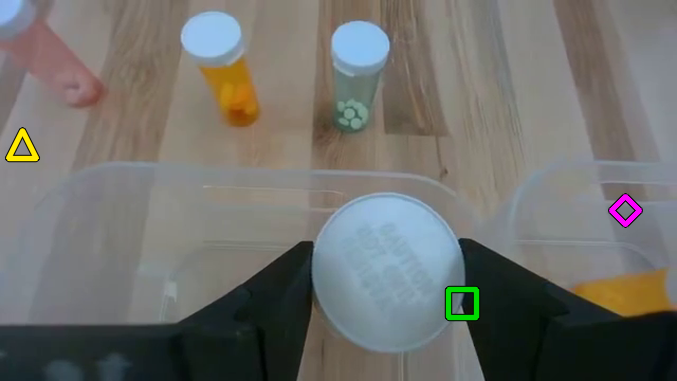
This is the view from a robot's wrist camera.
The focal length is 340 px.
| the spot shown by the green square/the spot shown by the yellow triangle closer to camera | the spot shown by the green square |
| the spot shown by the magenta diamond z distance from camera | 0.199 m |
